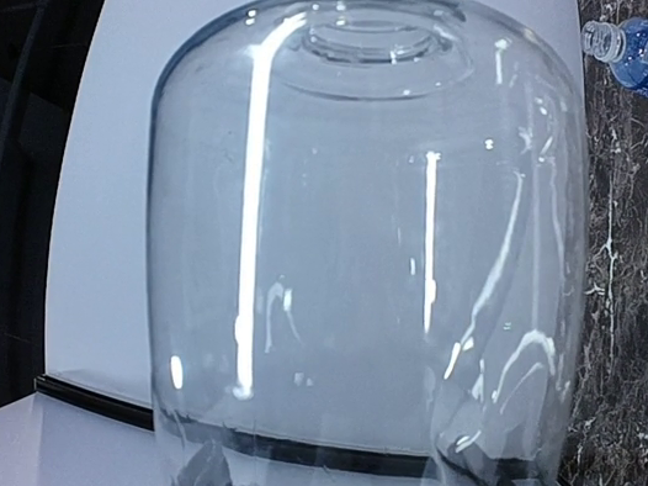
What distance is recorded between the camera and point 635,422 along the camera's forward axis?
1.225ft

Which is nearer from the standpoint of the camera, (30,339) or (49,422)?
(49,422)

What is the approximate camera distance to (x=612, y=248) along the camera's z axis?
1.623ft

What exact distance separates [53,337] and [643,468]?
948 millimetres

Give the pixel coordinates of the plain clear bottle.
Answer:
(365, 284)

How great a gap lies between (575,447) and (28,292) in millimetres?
2816

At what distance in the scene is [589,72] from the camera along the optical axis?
574 millimetres

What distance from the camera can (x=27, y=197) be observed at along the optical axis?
2172 millimetres

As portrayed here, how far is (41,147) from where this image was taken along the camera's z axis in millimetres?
2148

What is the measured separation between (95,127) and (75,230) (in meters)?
0.192

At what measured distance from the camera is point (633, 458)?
0.355 m

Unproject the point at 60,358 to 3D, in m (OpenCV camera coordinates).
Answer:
(-0.504, 0.222, 0.682)

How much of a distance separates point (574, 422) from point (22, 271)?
2.830 meters

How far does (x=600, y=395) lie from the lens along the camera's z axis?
46.3 cm

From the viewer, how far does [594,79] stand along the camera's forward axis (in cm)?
56.0

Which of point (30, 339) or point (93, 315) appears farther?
point (30, 339)

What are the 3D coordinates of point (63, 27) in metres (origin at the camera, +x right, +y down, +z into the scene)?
(-1.637, -1.334, 2.057)

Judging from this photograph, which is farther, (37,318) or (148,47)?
(37,318)
